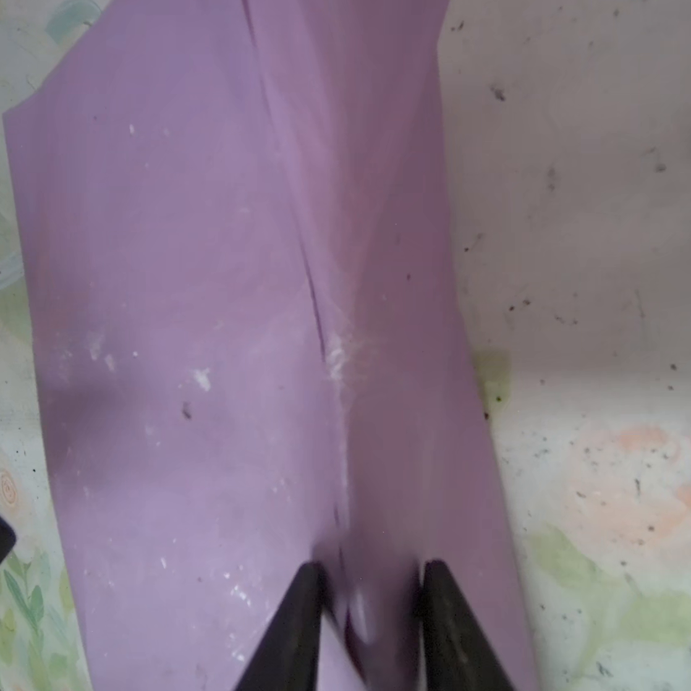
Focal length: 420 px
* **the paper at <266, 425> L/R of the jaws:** left
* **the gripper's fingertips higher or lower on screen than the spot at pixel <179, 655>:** higher
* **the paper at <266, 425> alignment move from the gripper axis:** left: 2.2 cm; up: 3.3 cm
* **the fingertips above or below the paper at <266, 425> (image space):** below
